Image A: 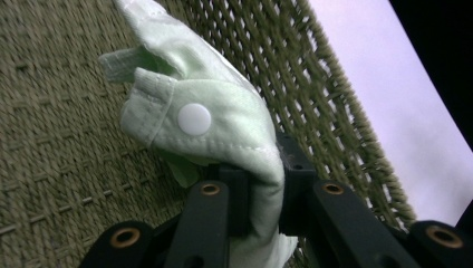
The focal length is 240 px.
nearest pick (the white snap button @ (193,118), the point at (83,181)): white snap button @ (193,118)
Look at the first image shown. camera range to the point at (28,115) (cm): 15.2
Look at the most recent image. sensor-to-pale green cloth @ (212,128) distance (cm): 8.2
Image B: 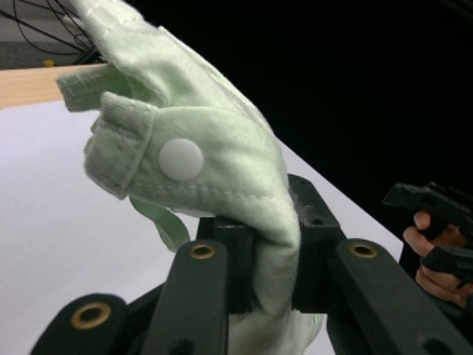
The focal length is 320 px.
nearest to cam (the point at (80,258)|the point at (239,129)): point at (239,129)
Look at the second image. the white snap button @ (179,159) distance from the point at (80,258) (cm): 26.7
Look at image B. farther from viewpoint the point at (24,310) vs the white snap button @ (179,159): point at (24,310)
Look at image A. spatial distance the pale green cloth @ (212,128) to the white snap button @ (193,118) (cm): 0.7
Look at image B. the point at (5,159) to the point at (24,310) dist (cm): 16.6
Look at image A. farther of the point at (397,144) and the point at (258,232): point at (397,144)
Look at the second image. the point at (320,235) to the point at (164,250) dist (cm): 29.2
